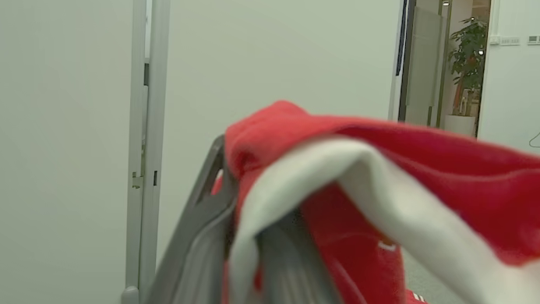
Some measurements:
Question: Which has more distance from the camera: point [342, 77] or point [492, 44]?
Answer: Point [492, 44]

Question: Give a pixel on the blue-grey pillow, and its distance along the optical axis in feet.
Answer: Not visible

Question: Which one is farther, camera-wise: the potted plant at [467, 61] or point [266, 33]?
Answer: The potted plant at [467, 61]

